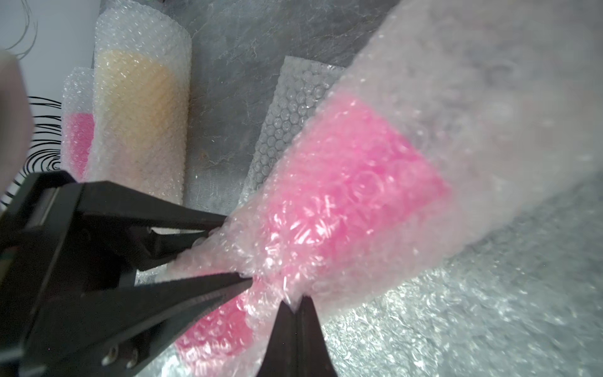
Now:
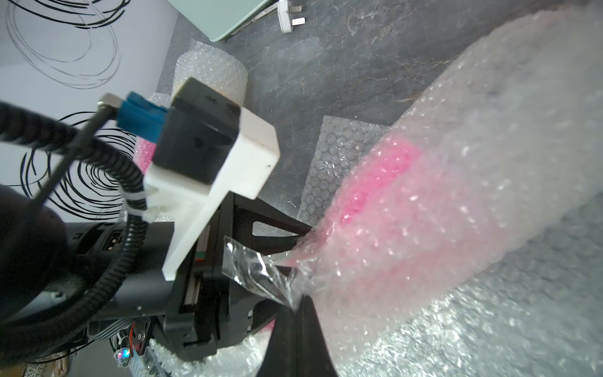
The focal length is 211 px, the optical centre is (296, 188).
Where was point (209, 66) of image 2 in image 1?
[137, 29]
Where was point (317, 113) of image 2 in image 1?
[272, 82]
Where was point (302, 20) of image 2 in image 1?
out of view
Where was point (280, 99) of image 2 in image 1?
[231, 68]
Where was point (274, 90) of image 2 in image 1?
[223, 56]
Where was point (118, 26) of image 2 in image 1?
out of view
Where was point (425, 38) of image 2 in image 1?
out of view
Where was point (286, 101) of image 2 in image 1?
[237, 70]
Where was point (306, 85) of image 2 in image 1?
[258, 49]
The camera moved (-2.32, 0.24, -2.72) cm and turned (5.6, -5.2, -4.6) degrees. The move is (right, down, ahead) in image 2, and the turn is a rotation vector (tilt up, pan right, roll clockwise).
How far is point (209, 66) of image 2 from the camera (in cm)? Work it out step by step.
Same point in image 1: (137, 29)
Lens distortion: small, but non-square pixels can throw off triangulation
Estimated depth ≈ 31.0 cm
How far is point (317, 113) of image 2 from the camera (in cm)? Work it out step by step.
Same point in image 1: (272, 82)
Lens distortion: small, but non-square pixels can throw off triangulation
Estimated depth ≈ 26.9 cm
